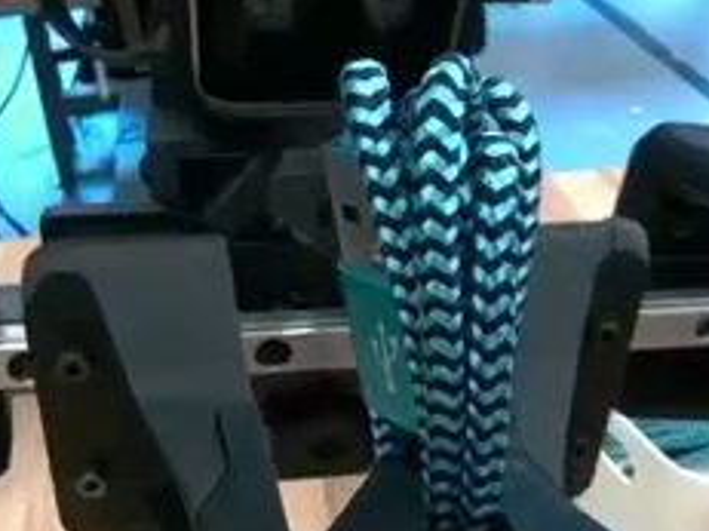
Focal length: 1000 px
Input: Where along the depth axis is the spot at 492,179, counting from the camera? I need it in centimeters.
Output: 9.0
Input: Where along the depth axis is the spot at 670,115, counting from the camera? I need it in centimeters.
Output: 305.5
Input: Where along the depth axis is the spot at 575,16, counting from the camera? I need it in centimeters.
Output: 399.9
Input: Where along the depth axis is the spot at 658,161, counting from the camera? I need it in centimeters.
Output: 16.9
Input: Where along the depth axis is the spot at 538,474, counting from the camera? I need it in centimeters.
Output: 10.1
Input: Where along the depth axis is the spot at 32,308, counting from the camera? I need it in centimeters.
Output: 14.0
